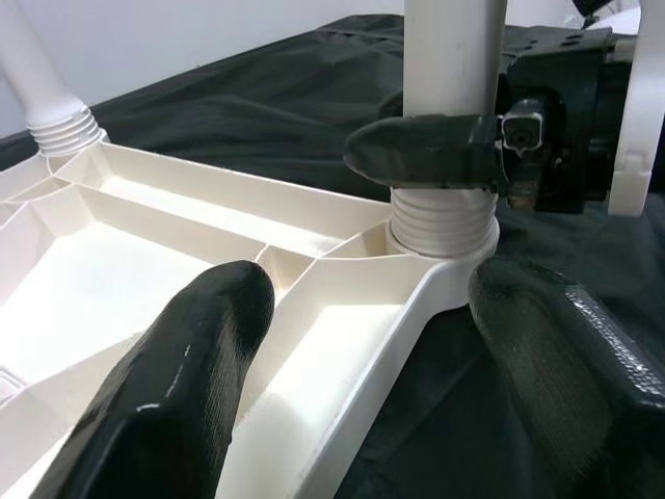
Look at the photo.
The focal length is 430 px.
[request] Estimate how far from the lens the spot at (x=495, y=94) is. Roughly is fine.
[reply] 15 centimetres
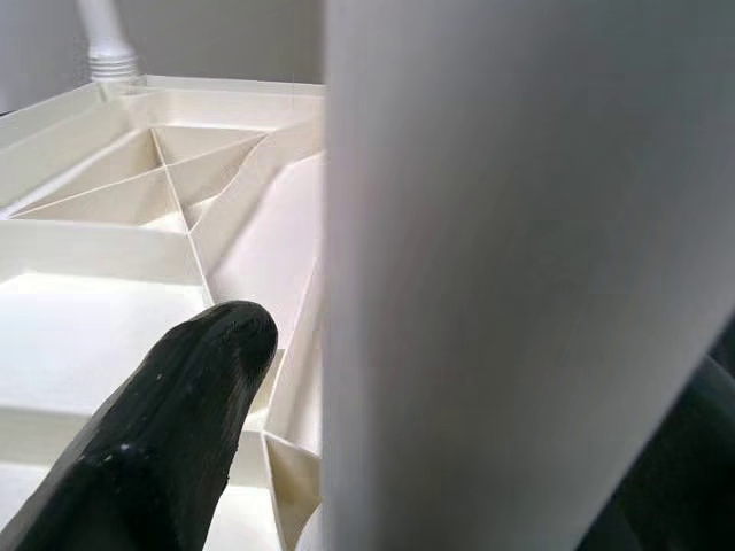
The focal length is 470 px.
[request] Estimate how far from the lens the spot at (x=208, y=467) is. Roughly is fine.
[reply] 7 centimetres
